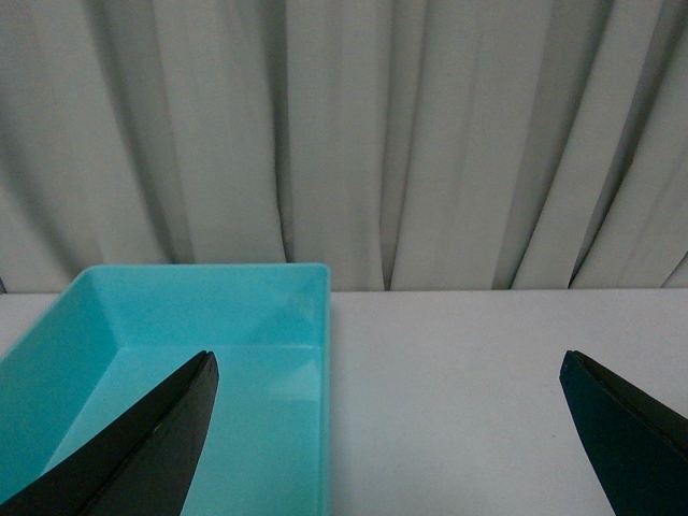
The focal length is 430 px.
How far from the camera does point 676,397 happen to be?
16.61 inches

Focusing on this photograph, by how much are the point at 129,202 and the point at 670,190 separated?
24.21 inches

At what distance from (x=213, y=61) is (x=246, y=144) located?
3.23 inches

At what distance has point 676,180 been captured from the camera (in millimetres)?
478

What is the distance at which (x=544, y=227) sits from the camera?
515mm

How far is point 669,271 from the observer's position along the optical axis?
55.8cm

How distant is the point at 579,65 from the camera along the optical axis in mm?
438

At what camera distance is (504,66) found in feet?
1.35

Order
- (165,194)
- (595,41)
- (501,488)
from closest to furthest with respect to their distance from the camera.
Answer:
1. (501,488)
2. (595,41)
3. (165,194)

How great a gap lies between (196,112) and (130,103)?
0.08 meters

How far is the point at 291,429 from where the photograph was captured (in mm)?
380

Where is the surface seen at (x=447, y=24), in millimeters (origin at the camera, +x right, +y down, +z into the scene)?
(95, -220, 389)

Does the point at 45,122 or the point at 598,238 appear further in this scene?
the point at 598,238

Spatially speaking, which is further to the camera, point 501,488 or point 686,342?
point 686,342

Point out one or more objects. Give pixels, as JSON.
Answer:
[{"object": "turquoise box", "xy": [323, 355]}]

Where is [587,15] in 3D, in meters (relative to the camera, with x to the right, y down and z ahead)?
(0.236, -0.241, 0.412)

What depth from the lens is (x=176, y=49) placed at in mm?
395

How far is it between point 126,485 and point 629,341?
559mm
